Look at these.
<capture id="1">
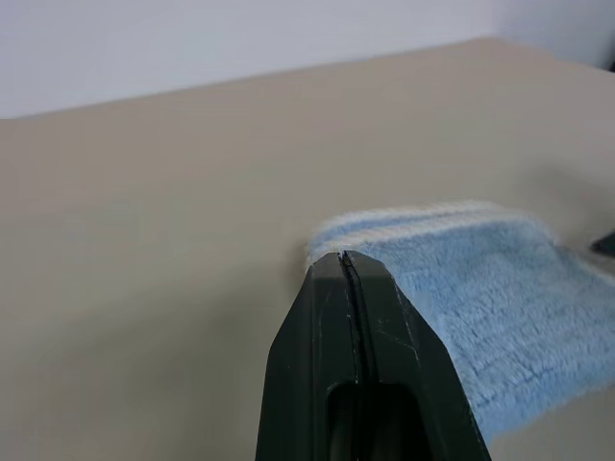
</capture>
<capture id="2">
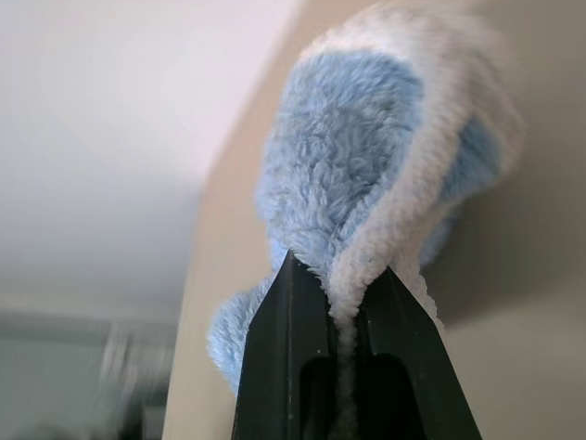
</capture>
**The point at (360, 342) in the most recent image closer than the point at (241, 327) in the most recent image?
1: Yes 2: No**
1

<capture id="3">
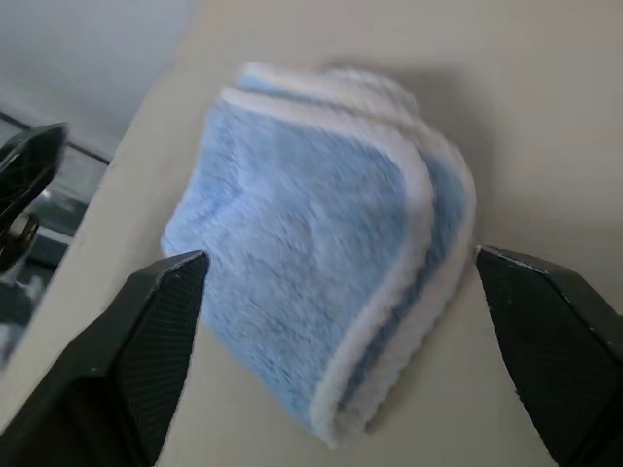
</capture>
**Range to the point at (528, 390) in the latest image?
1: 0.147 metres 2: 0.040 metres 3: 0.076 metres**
3

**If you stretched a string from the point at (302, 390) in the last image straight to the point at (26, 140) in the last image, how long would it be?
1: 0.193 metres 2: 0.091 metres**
1

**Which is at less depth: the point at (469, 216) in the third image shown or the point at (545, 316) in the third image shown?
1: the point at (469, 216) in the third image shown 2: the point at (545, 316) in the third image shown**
2

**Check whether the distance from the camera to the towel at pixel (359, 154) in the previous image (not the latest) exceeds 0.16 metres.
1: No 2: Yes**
1

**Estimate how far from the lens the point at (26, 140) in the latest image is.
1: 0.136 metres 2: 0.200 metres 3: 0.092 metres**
2

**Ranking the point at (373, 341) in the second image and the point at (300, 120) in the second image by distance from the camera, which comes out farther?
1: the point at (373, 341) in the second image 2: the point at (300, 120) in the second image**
2

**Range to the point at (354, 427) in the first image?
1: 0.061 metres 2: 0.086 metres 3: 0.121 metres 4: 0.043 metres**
1

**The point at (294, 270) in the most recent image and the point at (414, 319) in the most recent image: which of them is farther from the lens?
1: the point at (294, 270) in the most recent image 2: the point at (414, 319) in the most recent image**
1

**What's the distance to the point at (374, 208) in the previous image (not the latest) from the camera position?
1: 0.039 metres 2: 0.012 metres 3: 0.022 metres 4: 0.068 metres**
4

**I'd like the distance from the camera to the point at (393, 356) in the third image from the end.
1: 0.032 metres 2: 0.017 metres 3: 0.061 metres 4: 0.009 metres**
3

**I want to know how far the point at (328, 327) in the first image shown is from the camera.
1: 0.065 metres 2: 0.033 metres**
1

